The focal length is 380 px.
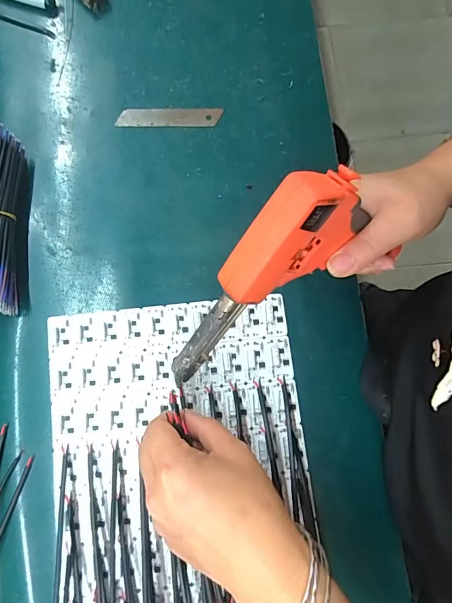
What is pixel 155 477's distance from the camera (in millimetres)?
228

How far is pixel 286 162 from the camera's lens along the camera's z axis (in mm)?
345

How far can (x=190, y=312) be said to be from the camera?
31.8 cm

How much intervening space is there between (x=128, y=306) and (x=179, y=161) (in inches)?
5.46

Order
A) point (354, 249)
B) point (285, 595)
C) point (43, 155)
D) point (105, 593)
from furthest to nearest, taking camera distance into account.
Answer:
point (43, 155) > point (105, 593) > point (354, 249) > point (285, 595)

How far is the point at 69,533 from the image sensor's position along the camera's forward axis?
0.287 meters

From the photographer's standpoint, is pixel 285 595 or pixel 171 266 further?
pixel 171 266

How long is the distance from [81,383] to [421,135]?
1306 mm

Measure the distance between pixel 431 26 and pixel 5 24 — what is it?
140.0 centimetres

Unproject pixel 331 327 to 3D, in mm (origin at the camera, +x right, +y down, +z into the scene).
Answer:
(86, 21, 336)

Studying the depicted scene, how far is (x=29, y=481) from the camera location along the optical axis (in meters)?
0.288

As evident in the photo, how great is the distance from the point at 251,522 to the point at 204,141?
0.294 meters

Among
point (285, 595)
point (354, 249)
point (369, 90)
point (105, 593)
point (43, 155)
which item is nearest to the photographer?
point (285, 595)

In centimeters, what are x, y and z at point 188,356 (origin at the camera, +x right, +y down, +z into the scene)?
(-2.8, 3.9, 27.5)

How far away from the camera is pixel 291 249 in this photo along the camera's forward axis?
0.743 ft

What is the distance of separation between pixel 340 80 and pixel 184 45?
39.43 inches

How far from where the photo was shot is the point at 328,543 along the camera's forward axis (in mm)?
305

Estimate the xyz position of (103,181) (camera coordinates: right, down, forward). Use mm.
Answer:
(-109, -107, 322)

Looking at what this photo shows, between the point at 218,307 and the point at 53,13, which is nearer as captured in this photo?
the point at 218,307

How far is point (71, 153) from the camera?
317 mm

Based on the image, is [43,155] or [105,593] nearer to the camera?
[105,593]

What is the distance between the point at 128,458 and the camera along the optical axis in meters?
0.299

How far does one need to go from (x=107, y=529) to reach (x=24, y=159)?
12.19 inches
